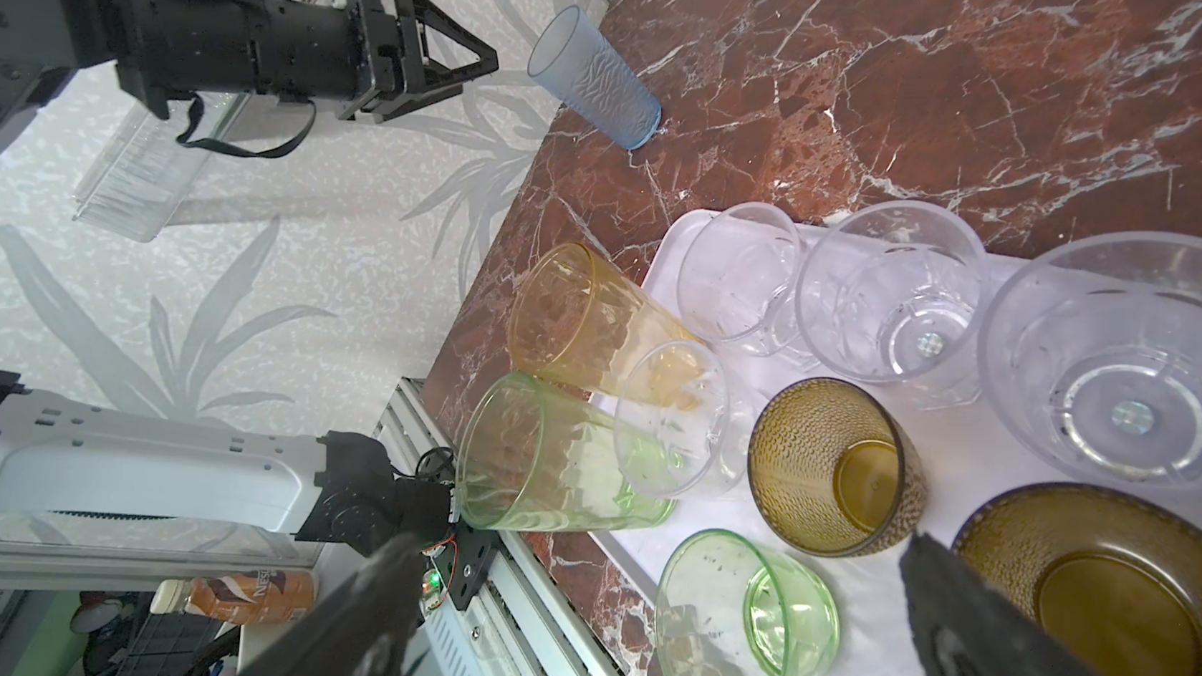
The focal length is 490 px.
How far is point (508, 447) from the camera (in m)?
0.306
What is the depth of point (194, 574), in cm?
63.8
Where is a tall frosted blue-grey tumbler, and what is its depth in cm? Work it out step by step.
Pixel: (577, 66)
Edge pixels: (571, 108), (621, 58)
Span in the image = sqrt((621 - 571)**2 + (108 - 58)**2) = 71 px
True span ~ 7.2 cm
Depth = focal length * true span / span in the image = 490 * 7.2 / 71 = 49.7 cm
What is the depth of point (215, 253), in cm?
62.4
